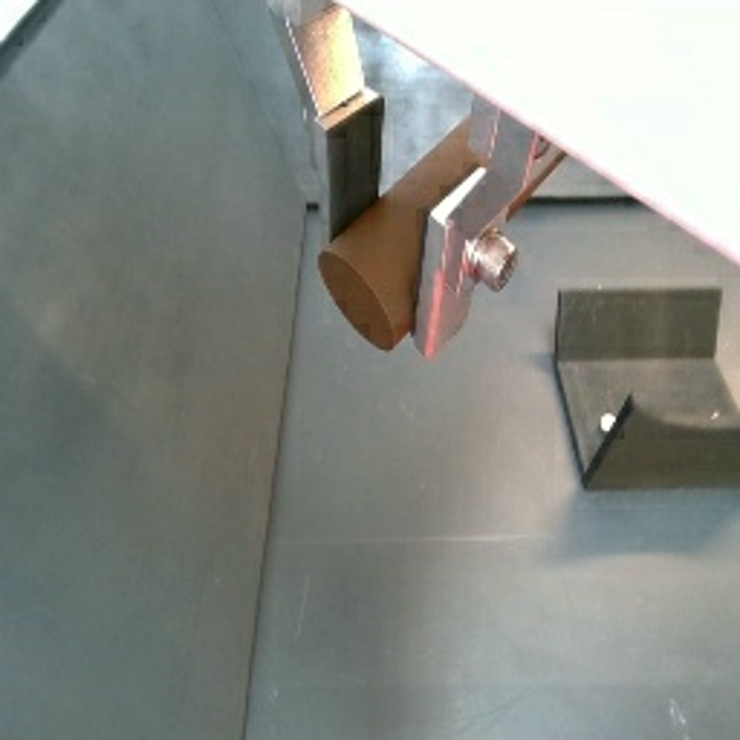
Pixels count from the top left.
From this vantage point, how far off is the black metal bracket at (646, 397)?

0.322 metres

